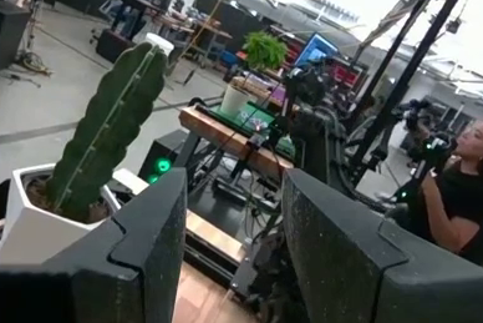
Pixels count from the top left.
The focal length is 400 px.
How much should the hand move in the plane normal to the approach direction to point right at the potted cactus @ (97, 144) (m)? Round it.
It's 0.13 m to the left and 0.13 m down.
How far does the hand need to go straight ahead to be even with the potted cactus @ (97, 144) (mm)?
About 331 mm.
